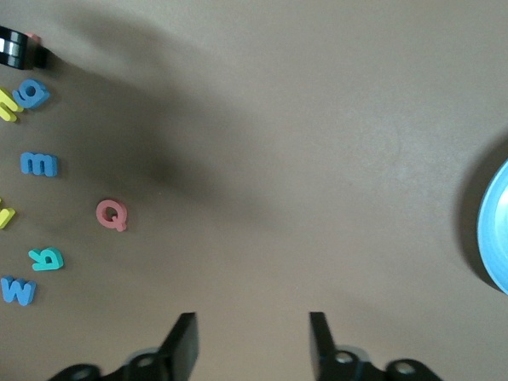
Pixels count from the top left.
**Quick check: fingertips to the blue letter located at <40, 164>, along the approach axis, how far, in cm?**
approximately 20.9 centimeters

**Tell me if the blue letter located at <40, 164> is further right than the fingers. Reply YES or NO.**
NO

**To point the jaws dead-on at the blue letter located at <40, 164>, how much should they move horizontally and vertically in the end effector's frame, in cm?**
24.5 centimeters to the left, then 8.2 centimeters up

